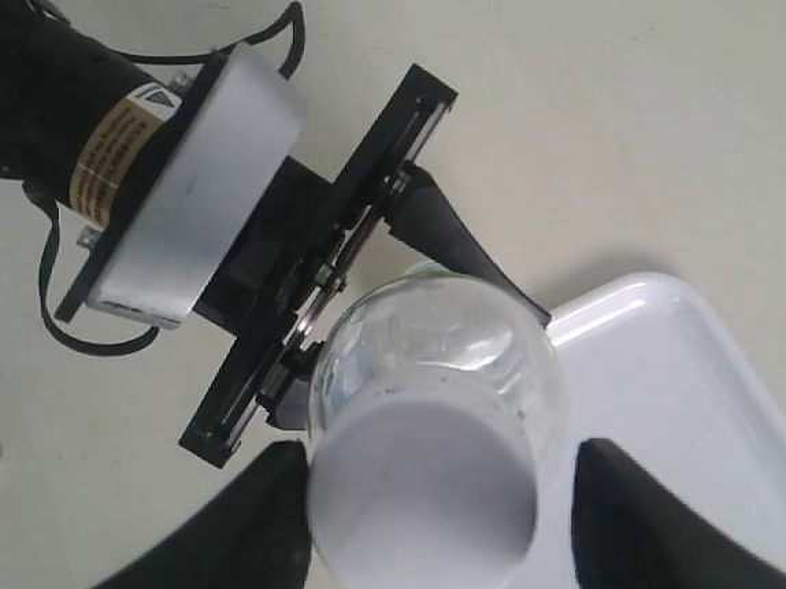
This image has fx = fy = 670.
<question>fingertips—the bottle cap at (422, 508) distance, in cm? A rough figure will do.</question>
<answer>2</answer>
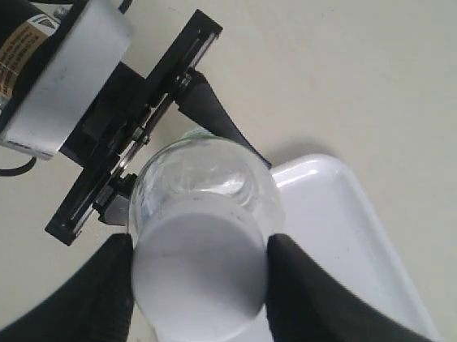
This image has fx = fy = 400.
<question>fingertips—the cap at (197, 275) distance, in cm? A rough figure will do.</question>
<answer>2</answer>
